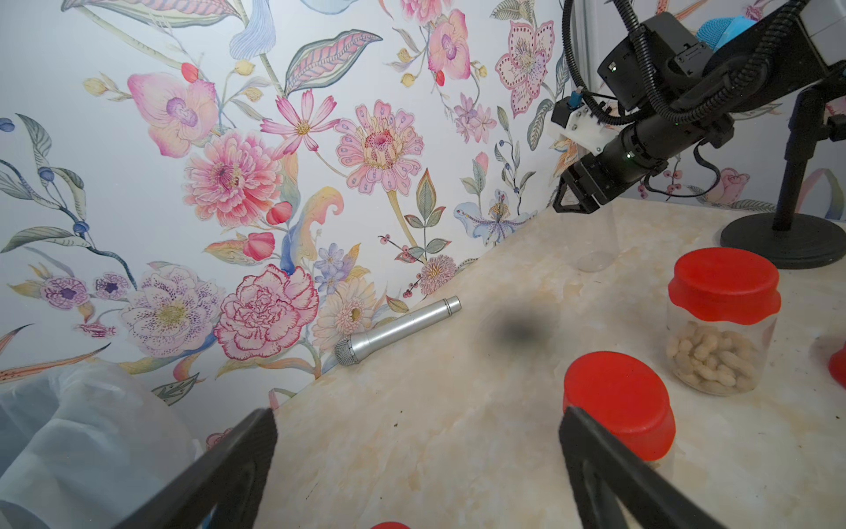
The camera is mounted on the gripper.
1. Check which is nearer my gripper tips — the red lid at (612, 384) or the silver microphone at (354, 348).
The hand is nearer to either the red lid at (612, 384) or the silver microphone, and that one is the red lid.
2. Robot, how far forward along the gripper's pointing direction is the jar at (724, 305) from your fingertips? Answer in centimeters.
In the gripper's forward direction, the gap from the tips to the jar at (724, 305) measures 14 centimeters.
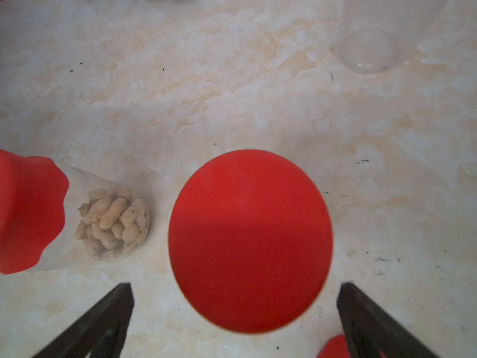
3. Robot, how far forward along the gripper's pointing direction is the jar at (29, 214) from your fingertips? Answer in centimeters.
In the gripper's forward direction, the gap from the tips to the jar at (29, 214) measures 3 centimeters.
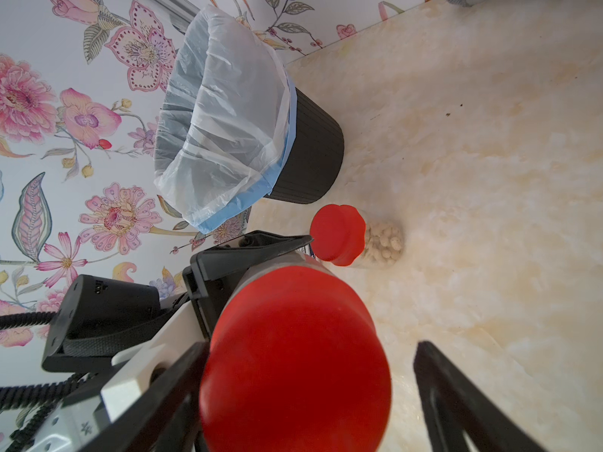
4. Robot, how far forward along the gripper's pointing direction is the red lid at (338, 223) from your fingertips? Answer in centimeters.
In the gripper's forward direction, the gap from the tips to the red lid at (338, 223) measures 20 centimeters.
